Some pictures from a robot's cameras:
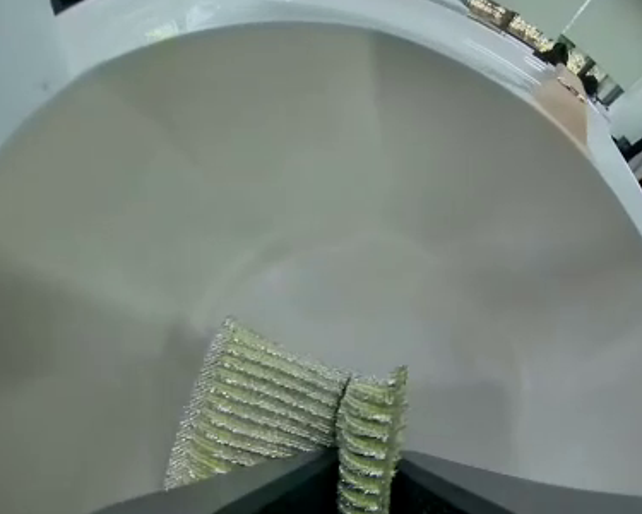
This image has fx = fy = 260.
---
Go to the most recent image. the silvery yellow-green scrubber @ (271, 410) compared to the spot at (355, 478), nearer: spot at (355, 478)
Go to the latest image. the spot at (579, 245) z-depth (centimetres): 12.0
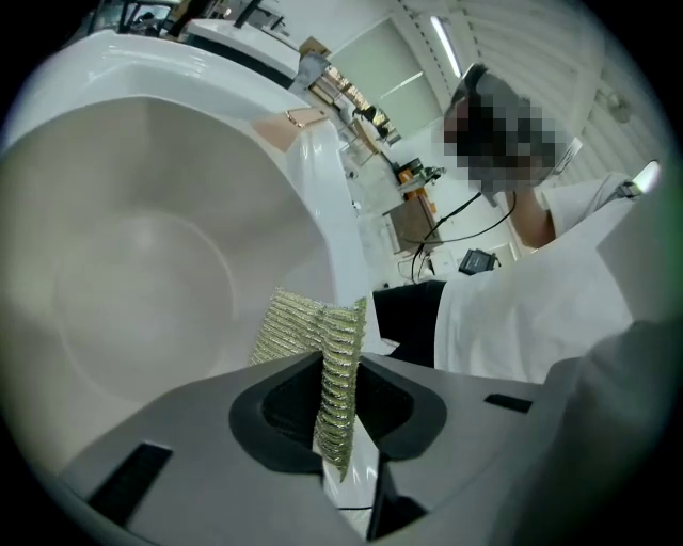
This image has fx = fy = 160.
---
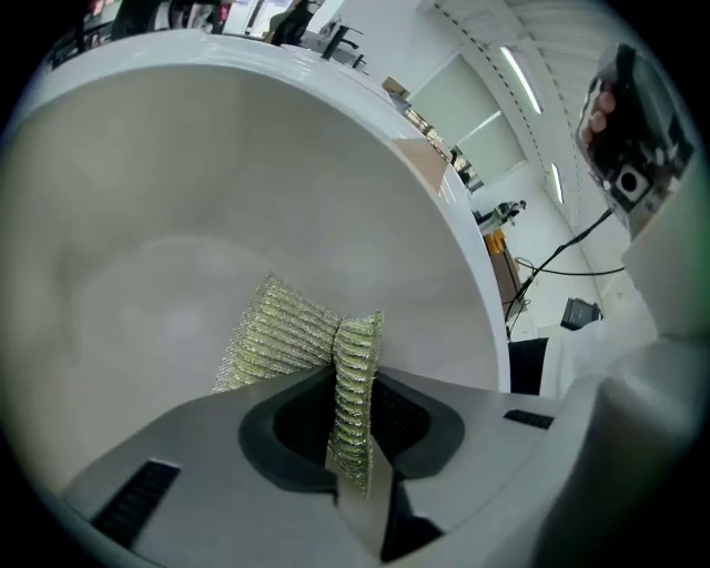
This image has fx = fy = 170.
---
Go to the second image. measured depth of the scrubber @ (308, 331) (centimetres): 10.8
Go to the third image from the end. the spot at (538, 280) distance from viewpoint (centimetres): 13.2
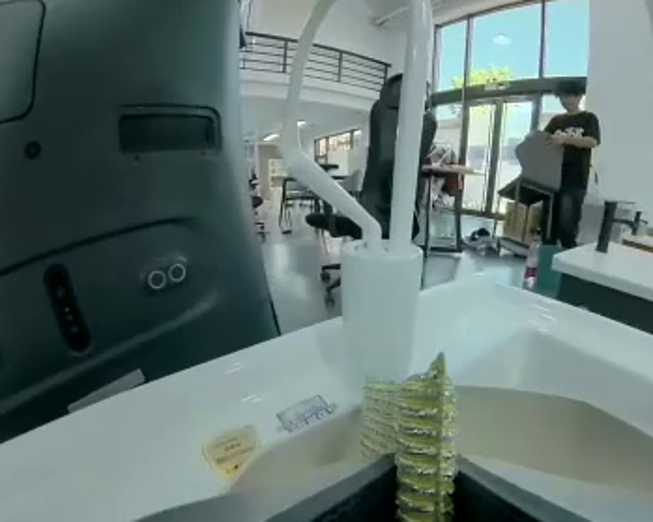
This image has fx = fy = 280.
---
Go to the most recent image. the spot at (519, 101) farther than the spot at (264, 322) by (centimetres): 337.5
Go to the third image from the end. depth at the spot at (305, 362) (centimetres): 8.5
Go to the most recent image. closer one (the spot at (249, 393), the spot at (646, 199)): spot at (249, 393)
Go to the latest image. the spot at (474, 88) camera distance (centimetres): 453.7
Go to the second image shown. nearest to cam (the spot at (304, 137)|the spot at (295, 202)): spot at (295, 202)
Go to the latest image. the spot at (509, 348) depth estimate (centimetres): 22.8
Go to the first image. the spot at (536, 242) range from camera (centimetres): 13.6
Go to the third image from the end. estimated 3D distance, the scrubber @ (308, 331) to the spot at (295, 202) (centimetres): 12.2
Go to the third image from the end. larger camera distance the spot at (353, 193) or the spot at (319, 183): spot at (353, 193)
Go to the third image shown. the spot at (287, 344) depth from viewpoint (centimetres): 10.0
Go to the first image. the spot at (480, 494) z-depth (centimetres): 4.4
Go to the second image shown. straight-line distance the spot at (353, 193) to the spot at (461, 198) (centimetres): 272.7
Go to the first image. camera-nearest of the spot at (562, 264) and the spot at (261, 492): spot at (261, 492)
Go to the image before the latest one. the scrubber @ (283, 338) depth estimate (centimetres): 10.0
